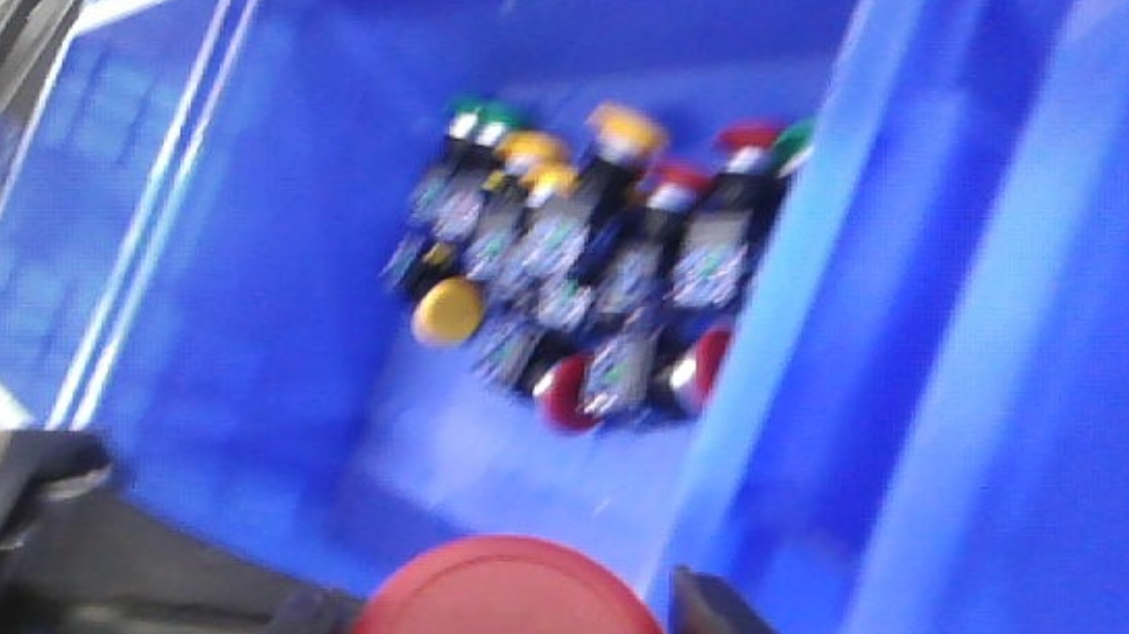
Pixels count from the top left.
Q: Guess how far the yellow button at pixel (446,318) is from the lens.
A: about 573 mm
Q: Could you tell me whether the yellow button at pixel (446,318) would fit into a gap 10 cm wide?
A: yes
